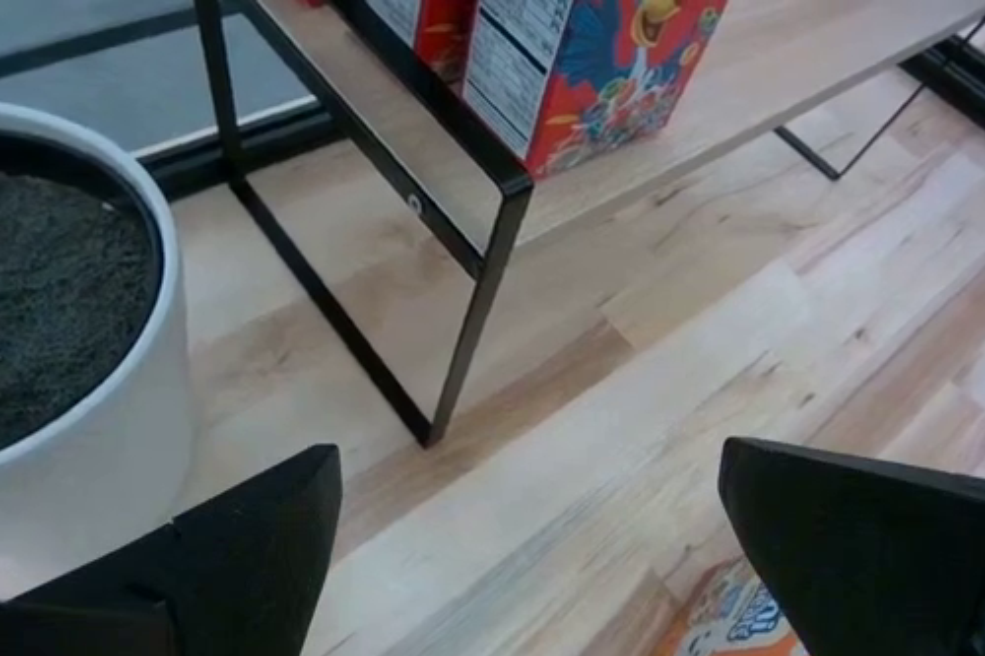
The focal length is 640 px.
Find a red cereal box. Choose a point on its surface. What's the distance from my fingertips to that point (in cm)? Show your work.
Where the fingertips would meet: pixel (529, 472), depth ≈ 11.0 cm
Red cereal box: pixel (580, 65), depth ≈ 18.3 cm
Forward = object depth - fingertip depth = 18.3 - 11.0 = 7.3 cm
Right of the fingertips ≈ 2.2 cm
Down from the fingertips ≈ -10.4 cm
Straight-line distance = sqrt(forward^2 + right^2 + down^2) = sqrt(7.3^2 + 2.2^2 + (-10.4)^2) = 12.9 cm
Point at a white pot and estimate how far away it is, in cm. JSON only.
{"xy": [73, 491], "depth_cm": 18.9}
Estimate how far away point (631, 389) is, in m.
0.363
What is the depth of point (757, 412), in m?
0.372
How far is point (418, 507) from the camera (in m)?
0.308
